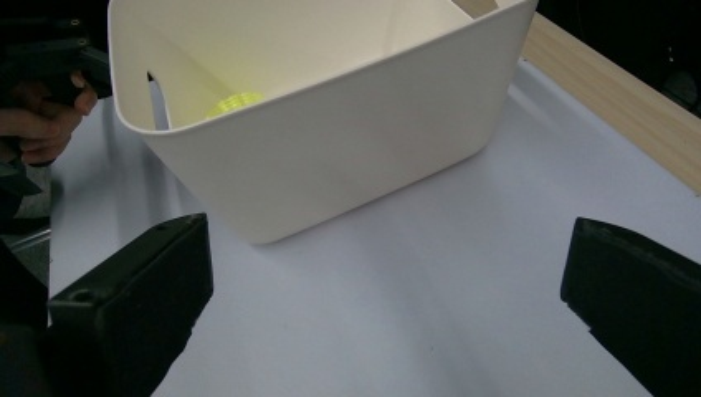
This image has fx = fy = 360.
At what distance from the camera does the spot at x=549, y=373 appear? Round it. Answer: 23 centimetres, roughly.
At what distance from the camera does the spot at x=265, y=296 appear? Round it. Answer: 28 centimetres, roughly.
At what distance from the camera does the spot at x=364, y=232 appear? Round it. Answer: 30 centimetres, roughly.
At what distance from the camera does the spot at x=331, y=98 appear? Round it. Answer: 19 centimetres, roughly.
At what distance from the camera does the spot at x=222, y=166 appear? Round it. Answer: 20 centimetres, roughly.
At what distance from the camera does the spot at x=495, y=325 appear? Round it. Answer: 25 centimetres, roughly.
